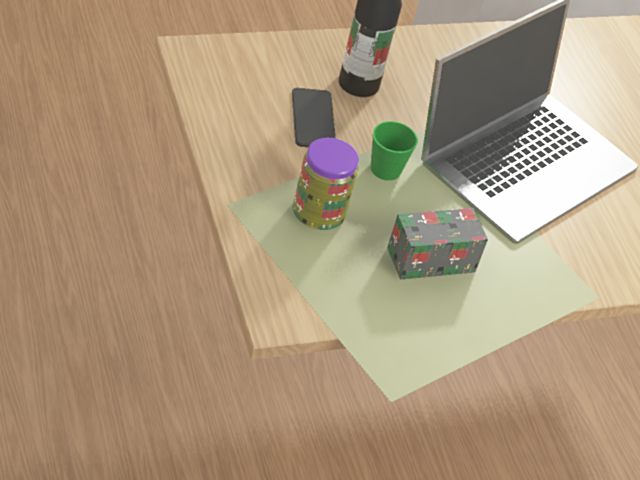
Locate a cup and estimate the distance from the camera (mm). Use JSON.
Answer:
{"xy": [391, 149], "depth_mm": 2375}

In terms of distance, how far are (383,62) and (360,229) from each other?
0.35 meters

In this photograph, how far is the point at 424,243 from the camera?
2.16 m

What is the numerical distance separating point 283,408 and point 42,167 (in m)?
0.81

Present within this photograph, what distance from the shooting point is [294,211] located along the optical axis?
7.393ft

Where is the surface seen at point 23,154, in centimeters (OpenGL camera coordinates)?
(-66.5, 19.2, -314.9)

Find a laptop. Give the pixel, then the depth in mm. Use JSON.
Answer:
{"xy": [515, 130], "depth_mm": 2483}

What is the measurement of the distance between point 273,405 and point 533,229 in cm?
74.1

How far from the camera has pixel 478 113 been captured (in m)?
2.43

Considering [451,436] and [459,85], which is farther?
[451,436]

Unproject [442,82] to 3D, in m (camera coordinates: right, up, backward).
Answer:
(0.200, 0.257, -2.296)

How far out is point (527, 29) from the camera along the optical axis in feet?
7.86

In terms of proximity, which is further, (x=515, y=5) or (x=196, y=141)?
(x=515, y=5)

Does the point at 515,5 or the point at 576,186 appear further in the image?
the point at 515,5

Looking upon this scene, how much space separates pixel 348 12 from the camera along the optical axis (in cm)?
371.2

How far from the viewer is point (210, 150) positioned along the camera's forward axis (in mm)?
2331

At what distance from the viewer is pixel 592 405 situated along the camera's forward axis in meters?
2.94

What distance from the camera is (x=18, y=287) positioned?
2.89 meters

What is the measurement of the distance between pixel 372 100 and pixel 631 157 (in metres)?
0.47
